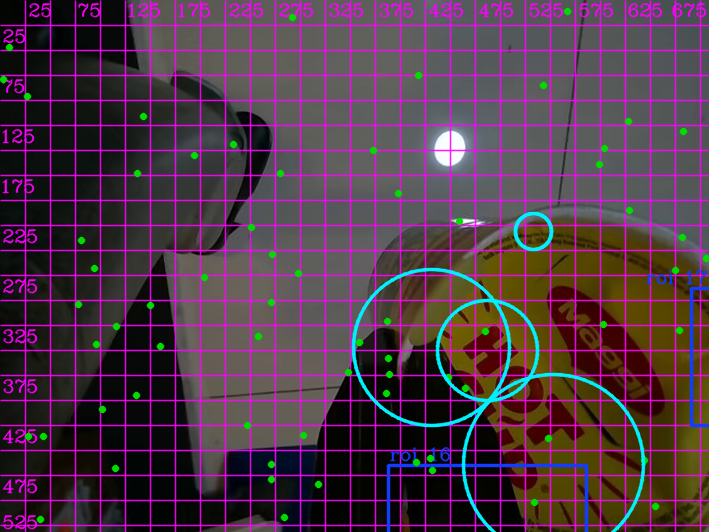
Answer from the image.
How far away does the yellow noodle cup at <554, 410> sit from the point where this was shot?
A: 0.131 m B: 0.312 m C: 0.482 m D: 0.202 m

A

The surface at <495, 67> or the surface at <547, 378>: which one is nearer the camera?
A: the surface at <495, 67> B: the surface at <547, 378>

B

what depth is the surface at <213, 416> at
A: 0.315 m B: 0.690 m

B

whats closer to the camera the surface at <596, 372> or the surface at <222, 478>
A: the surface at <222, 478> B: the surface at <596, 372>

B

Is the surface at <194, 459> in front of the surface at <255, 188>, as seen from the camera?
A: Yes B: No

B

